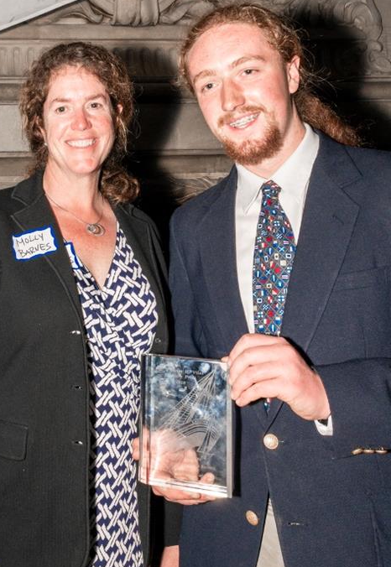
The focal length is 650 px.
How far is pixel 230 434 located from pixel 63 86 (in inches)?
49.4

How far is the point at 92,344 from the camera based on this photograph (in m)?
1.89

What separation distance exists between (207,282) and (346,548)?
26.7 inches

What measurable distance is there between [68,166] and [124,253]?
0.33 m

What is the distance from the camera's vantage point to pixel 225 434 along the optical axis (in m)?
1.38

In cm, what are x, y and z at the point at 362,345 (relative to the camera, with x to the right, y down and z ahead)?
(37, 13, 144)

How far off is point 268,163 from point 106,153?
65 centimetres

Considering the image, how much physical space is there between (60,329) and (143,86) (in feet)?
8.84

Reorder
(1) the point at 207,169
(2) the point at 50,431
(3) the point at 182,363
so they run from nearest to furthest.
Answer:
(3) the point at 182,363
(2) the point at 50,431
(1) the point at 207,169

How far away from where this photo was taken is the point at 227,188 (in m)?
1.83

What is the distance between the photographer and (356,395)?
1293 millimetres

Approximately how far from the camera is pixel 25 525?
1830 millimetres

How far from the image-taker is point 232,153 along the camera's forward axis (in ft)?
5.38

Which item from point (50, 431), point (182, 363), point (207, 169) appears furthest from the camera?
point (207, 169)

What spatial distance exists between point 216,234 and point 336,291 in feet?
1.30

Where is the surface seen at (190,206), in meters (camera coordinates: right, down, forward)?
(-0.01, -0.23, 1.93)

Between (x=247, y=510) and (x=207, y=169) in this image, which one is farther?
(x=207, y=169)

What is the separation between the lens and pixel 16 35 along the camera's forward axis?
4127 mm

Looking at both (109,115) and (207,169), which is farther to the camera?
(207,169)

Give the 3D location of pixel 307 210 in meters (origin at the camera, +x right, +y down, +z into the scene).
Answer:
(0.27, -0.17, 1.52)

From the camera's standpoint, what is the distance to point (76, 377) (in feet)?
5.97

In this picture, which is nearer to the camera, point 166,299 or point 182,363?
point 182,363

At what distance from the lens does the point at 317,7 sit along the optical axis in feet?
14.5
